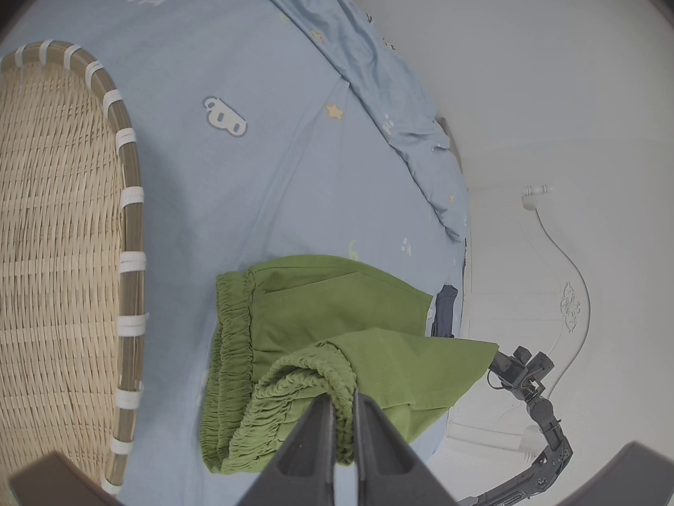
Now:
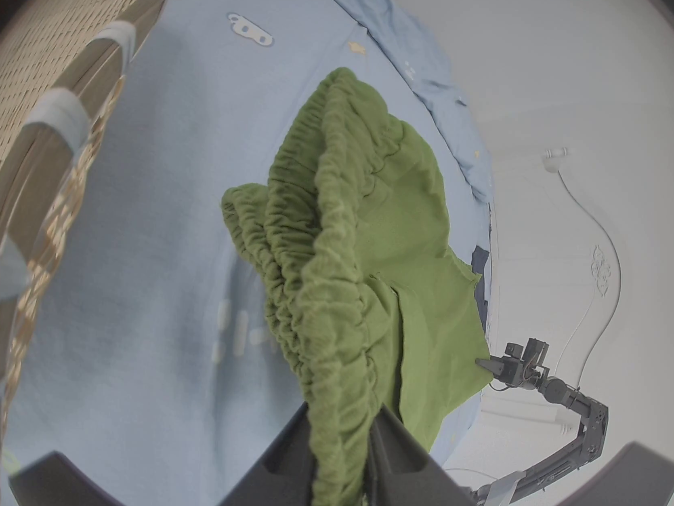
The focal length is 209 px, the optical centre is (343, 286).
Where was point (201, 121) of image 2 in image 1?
[182, 233]
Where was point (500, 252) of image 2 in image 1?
[473, 285]
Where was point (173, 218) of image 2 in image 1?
[168, 317]
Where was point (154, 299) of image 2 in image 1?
[159, 370]
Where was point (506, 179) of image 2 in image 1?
[484, 215]
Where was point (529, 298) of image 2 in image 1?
[498, 331]
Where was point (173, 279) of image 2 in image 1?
[171, 358]
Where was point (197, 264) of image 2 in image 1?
[186, 347]
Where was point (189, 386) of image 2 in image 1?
[182, 422]
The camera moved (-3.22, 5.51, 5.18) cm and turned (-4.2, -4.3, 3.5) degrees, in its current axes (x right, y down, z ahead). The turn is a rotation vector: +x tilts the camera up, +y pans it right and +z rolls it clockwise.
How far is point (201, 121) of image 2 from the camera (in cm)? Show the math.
Match in image 1: (182, 233)
Lens distortion: too large to triangulate
Depth by eye: about 8.9 cm
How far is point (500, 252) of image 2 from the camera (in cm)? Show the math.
Match in image 1: (473, 285)
Lens distortion: too large to triangulate
Depth by eye: about 90.0 cm
